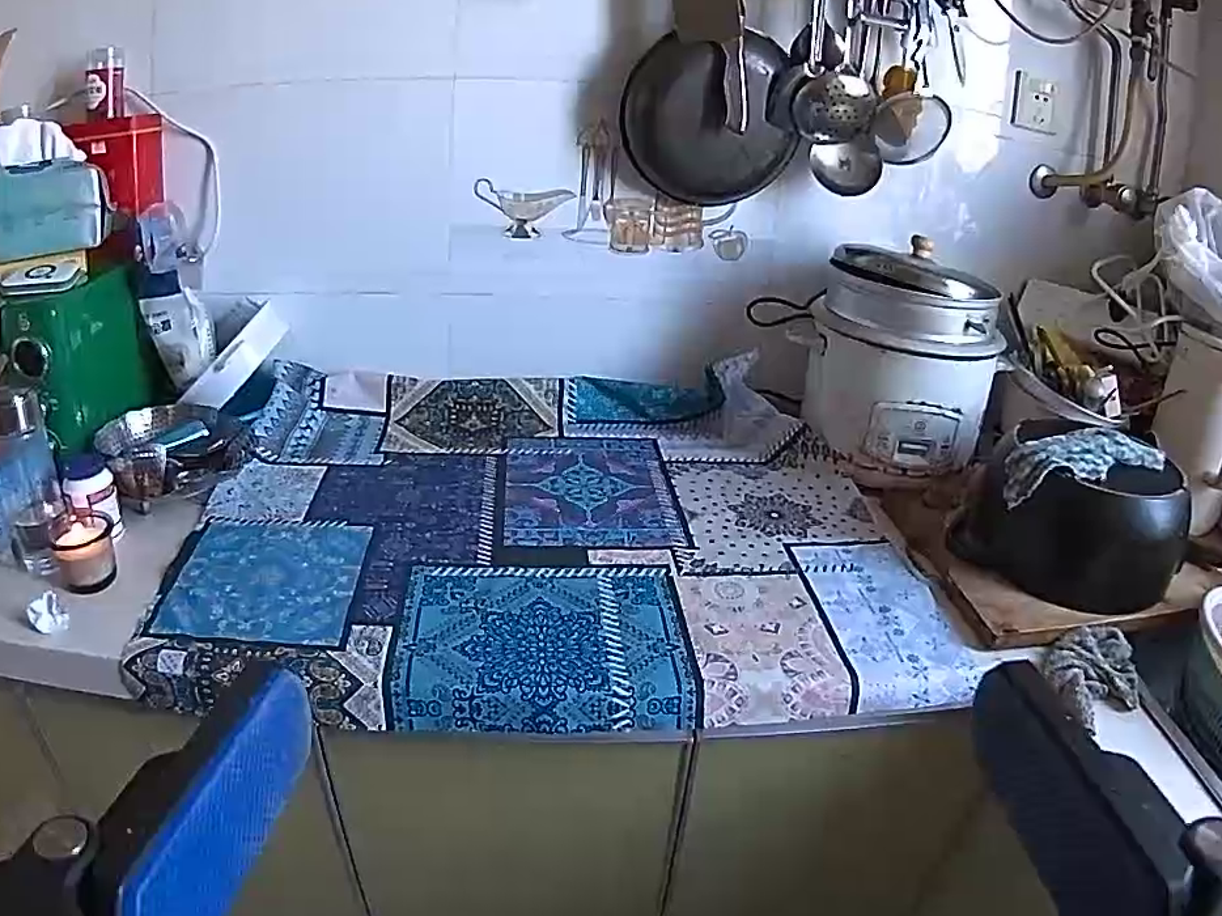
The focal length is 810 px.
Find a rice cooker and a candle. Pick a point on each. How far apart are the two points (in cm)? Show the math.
Rice cooker: at (904, 339), depth ≈ 83.4 cm
Candle: at (84, 546), depth ≈ 58.4 cm
Offset across the image ≈ 80.2 cm
Depth offset = 83.4 - 58.4 = 25.0 cm
Straight-line distance = √(offset across the image² + depth offset²) = √(80.2² + 25.0²) = 84.0 cm
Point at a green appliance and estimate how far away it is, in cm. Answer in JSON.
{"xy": [76, 346], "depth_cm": 68.5}
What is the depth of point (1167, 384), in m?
0.860
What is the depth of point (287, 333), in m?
0.966
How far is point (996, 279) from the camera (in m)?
1.066
